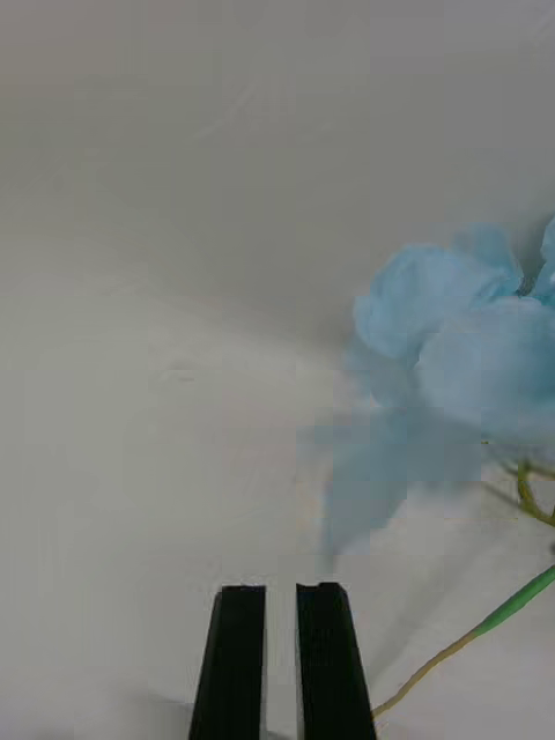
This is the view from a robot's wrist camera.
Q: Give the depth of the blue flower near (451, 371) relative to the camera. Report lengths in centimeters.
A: Around 15.5 cm.
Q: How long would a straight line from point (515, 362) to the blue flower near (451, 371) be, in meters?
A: Best guess: 0.020 m.
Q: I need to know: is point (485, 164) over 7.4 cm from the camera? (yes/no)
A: Yes
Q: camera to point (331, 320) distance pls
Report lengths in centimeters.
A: I'd estimate 16.4 cm.
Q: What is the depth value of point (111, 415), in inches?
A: Estimated at 8.3 in.
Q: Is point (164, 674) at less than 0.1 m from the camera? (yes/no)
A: No
